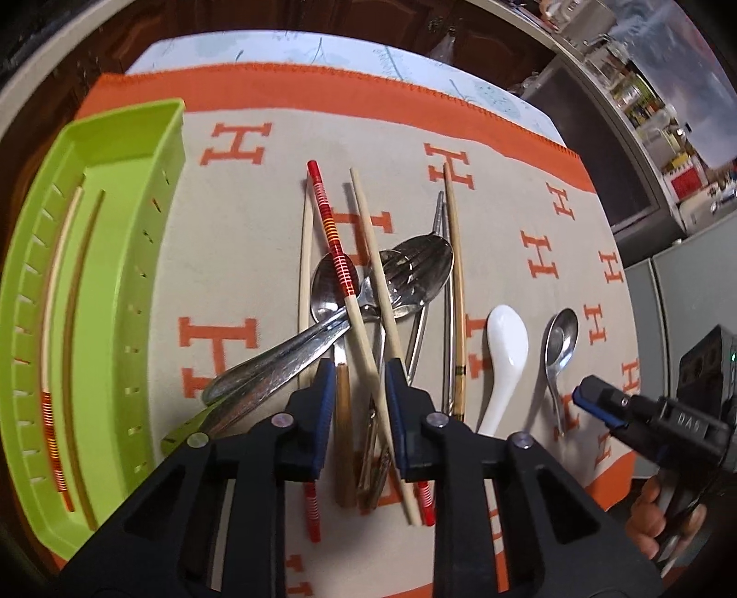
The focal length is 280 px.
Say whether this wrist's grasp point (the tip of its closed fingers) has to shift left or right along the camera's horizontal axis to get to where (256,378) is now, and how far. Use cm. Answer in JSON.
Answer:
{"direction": "left", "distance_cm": 5.5}

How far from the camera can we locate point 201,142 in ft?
0.544

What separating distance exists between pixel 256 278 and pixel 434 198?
141 mm

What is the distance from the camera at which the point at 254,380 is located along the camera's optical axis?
136mm

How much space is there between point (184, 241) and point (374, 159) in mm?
147

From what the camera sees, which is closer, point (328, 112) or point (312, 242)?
point (312, 242)

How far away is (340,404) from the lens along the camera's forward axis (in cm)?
14.3

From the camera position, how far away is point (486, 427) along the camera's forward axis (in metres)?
0.158

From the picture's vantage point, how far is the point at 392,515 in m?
0.132

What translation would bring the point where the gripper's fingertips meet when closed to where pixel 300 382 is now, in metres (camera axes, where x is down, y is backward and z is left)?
(0.014, -0.013, 0.033)

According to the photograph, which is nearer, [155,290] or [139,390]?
[139,390]

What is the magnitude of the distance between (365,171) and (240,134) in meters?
0.100

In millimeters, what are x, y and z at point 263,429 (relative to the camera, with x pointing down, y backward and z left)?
(40, -71, 28)

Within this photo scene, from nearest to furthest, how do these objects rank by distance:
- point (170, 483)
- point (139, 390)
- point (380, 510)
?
point (170, 483) < point (139, 390) < point (380, 510)

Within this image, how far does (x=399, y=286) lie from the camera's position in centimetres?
16.1

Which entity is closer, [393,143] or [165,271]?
[165,271]

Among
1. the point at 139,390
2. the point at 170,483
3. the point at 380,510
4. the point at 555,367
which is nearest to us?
the point at 170,483

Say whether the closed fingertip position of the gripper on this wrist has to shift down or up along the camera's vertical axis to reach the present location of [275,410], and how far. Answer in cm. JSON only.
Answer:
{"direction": "down", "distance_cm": 2.9}

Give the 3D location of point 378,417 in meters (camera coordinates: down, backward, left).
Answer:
(0.071, -0.145, -0.009)

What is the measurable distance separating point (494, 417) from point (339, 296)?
12.8cm

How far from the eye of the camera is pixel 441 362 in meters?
0.168

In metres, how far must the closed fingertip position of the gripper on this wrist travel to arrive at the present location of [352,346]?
0.027

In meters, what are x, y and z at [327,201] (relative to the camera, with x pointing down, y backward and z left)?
(-0.053, -0.162, 0.020)

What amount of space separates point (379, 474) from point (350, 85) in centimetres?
31.6

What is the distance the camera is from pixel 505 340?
0.560ft

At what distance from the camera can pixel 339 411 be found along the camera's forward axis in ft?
0.466

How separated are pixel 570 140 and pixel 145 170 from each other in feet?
3.040
